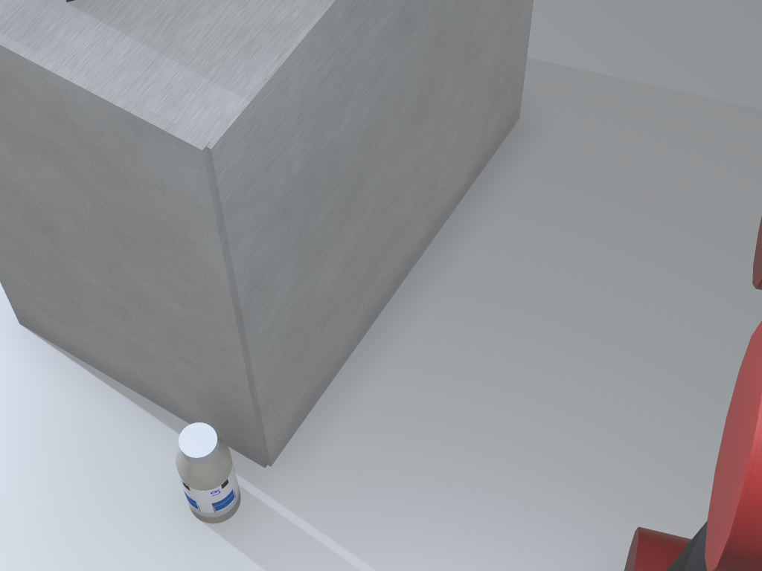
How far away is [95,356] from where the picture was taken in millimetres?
1263

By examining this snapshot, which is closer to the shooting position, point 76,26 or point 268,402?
point 76,26

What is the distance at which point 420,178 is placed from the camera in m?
1.230

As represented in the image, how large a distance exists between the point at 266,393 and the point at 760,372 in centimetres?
61.7

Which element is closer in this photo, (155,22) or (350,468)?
(155,22)

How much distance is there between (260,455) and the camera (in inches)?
48.08

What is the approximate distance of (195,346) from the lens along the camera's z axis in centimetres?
110.4

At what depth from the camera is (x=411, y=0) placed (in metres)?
1.016

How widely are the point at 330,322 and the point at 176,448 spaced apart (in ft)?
0.596

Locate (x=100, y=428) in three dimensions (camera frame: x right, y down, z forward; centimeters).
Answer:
(-24.4, 12.5, 126.1)

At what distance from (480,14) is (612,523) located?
435mm

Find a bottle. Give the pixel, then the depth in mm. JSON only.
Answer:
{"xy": [207, 473], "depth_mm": 1137}

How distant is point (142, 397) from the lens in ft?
4.187

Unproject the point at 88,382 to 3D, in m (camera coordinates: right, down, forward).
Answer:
(-0.259, 0.086, 1.284)

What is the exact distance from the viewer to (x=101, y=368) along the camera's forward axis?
128.1cm

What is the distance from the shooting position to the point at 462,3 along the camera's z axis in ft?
3.657

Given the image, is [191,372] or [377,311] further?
[377,311]

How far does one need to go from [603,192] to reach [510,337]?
0.606 feet
